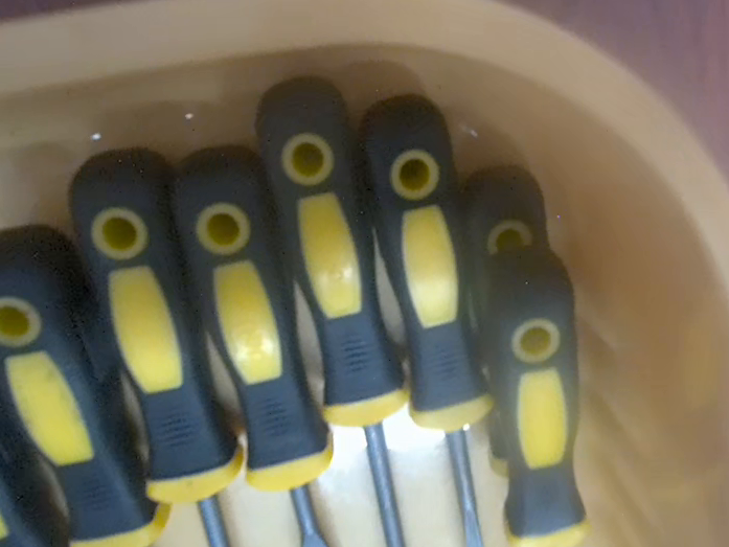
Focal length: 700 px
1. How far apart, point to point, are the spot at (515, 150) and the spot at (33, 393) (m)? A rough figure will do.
0.09 m.
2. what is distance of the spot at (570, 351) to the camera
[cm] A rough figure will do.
12 cm.
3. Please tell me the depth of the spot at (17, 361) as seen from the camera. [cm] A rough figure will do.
13 cm.
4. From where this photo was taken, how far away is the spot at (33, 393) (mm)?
135 mm.
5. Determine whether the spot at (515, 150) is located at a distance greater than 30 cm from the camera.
No.
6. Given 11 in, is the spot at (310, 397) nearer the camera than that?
Yes.
